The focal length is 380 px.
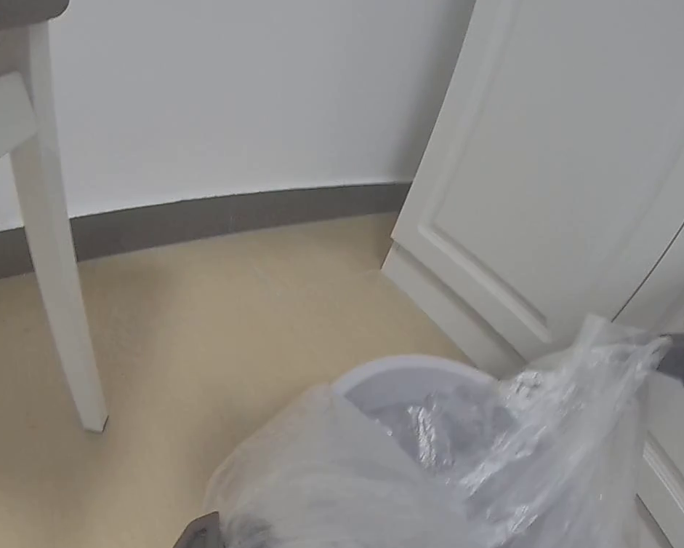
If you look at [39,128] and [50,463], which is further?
[50,463]

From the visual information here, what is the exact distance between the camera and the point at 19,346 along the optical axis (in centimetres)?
39.2

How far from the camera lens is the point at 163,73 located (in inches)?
19.74

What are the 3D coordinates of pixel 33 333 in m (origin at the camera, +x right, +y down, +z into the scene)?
(-0.442, 0.077, 0.418)

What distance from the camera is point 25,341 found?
0.40 m

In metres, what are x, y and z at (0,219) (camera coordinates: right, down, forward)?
(-0.519, -0.107, 0.429)

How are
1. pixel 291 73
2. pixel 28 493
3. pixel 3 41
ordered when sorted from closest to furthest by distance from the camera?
pixel 3 41 → pixel 28 493 → pixel 291 73

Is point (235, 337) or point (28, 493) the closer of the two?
point (28, 493)

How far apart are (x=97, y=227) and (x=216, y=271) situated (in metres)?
0.23

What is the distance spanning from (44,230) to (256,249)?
21.76 inches

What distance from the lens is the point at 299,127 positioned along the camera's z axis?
0.74m

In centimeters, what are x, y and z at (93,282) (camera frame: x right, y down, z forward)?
(-41.2, 0.5, 54.0)

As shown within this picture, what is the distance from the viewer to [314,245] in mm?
841

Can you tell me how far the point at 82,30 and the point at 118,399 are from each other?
1.667 ft

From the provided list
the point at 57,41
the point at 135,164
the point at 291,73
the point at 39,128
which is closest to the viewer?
the point at 39,128

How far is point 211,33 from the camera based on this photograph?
0.52 m

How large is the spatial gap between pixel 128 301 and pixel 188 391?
0.665ft

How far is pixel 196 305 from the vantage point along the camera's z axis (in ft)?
1.90

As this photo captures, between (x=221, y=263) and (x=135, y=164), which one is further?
(x=221, y=263)

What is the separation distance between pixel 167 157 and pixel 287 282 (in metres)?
0.31

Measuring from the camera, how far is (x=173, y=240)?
26.94 inches

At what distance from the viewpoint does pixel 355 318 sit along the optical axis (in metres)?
0.68

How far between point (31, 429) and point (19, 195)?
314 millimetres
